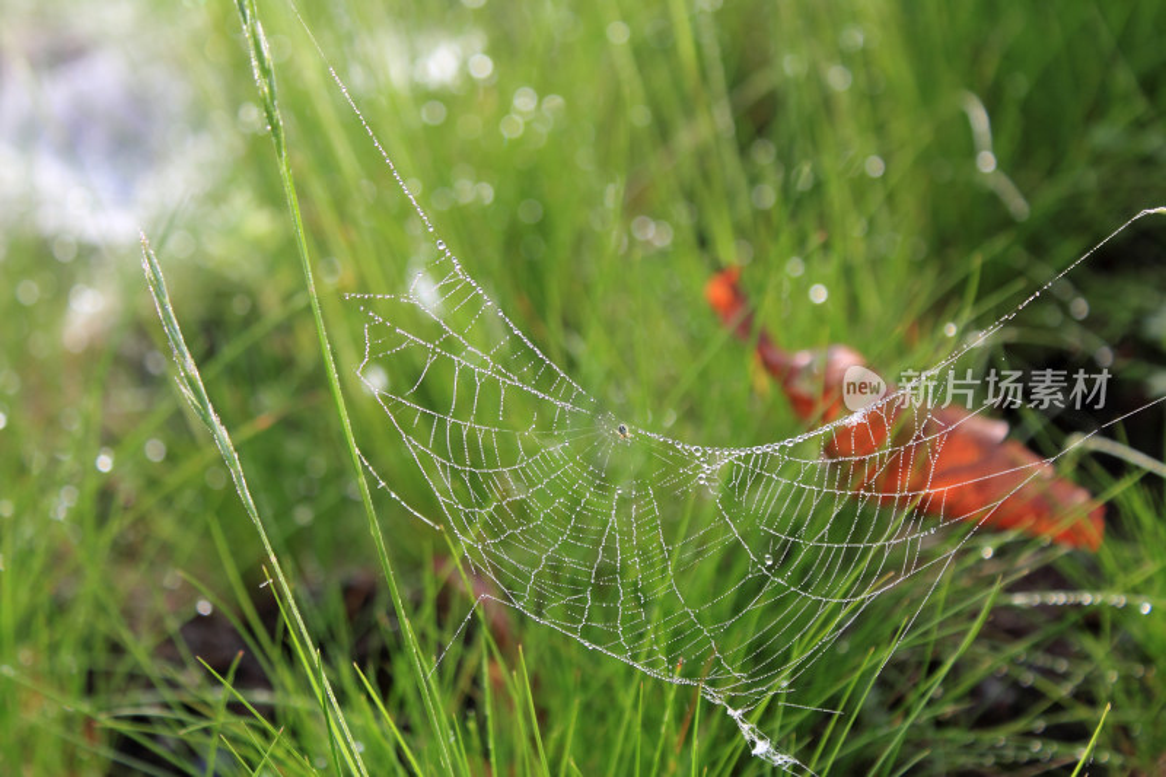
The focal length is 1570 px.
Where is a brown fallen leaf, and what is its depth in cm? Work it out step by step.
Position in the image: (921, 443)
Endpoints: (706, 298), (1096, 545)
Span in pixels = sqrt((1096 - 706)^2 + (545 - 298)^2) = 462 px
Real span ≈ 9.0 cm
Depth = focal length * real span / span in pixels = 1570 * 9.0 / 462 = 30.6 cm
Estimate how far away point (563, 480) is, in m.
0.33
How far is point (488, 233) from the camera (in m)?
0.41
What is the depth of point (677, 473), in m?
0.32
